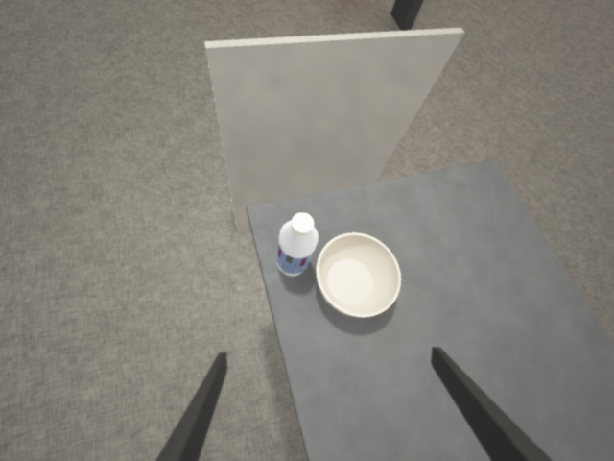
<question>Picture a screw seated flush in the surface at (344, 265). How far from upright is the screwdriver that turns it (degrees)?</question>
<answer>1</answer>
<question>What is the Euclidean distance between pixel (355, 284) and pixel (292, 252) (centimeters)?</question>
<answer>16.8</answer>
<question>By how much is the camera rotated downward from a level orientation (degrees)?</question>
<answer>64</answer>
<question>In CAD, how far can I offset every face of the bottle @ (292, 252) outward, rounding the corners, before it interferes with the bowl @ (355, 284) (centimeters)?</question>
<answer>1.2</answer>
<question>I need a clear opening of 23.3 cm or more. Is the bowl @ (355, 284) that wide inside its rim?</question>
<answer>no</answer>
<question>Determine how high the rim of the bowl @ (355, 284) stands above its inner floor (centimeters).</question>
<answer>5.6</answer>
